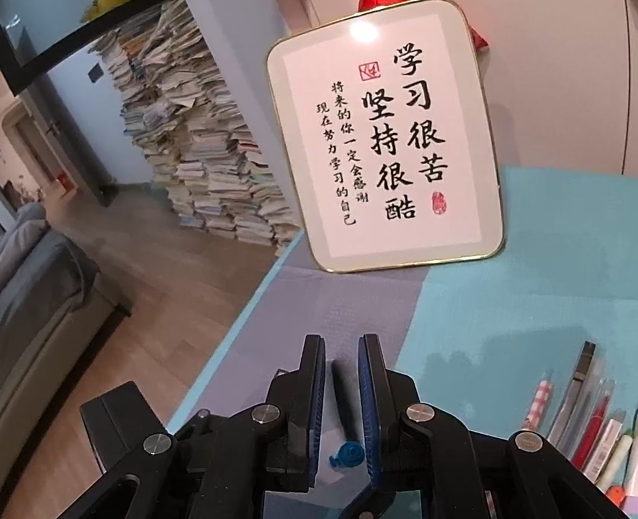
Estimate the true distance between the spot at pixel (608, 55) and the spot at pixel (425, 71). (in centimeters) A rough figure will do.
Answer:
Looks like 35 cm.
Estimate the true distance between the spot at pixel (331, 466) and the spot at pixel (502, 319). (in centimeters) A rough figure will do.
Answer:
Looks like 18 cm.
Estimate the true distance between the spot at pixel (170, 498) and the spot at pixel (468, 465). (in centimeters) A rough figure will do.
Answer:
Looks like 6 cm.
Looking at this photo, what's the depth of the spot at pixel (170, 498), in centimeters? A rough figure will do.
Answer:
It's 6 cm away.
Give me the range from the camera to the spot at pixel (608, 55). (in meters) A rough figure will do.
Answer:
The spot at pixel (608, 55) sits about 0.31 m away.
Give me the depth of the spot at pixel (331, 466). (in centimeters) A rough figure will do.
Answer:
Around 23 cm.
